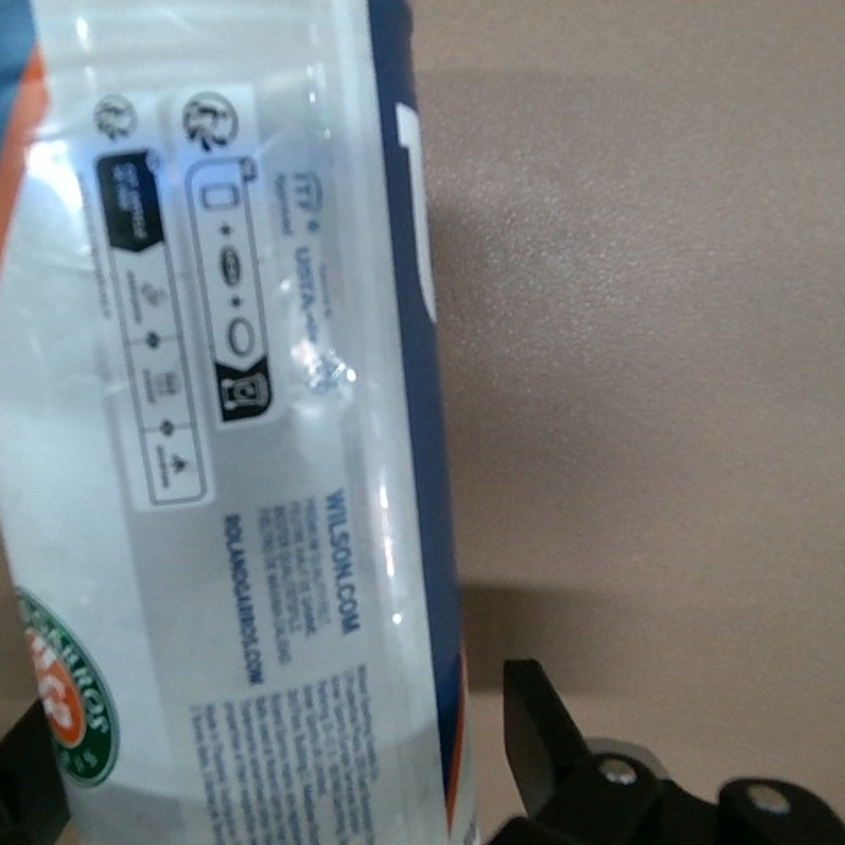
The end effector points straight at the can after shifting 0.01 meters to the left and 0.07 meters up.
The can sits 0.08 meters from the camera.
